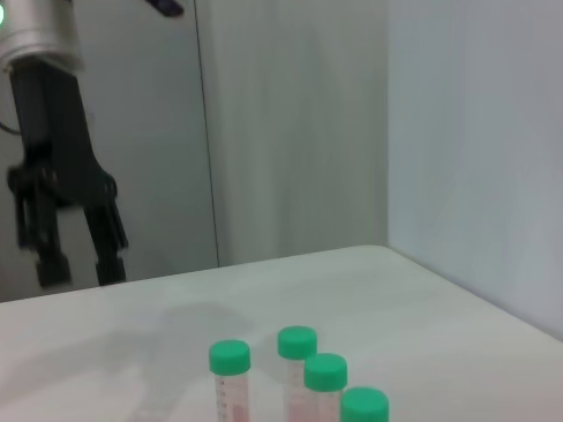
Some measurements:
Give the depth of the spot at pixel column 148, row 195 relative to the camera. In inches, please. 86.5 in
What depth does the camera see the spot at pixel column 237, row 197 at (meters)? 2.017 m
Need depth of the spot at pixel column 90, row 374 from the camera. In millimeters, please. 613 mm
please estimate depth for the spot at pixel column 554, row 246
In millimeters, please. 650 mm
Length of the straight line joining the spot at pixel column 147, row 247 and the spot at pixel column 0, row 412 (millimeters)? 1708 mm
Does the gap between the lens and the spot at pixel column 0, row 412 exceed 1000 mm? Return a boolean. false
